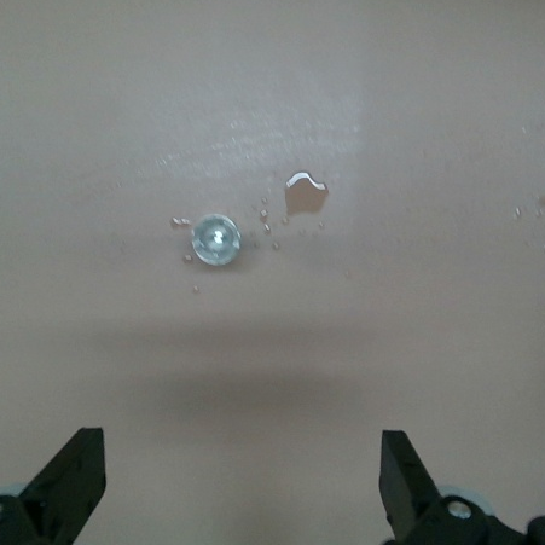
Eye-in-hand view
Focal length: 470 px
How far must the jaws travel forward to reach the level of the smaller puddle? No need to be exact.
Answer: about 428 millimetres
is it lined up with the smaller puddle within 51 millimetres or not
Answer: no
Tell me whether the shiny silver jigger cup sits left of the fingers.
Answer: yes
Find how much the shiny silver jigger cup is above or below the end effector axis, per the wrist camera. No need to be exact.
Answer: 51 millimetres up
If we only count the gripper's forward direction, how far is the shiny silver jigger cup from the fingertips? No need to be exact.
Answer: about 413 millimetres
